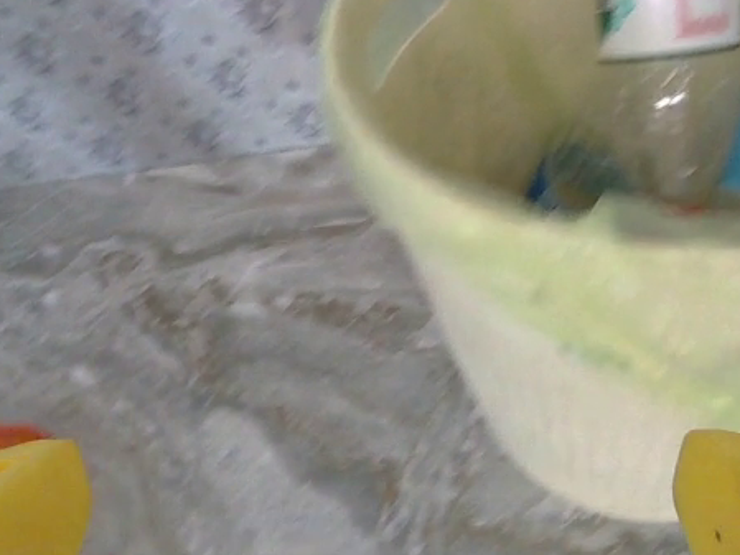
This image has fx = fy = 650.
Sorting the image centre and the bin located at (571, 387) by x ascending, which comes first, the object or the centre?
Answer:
the centre
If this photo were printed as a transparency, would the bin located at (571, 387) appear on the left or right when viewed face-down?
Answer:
left
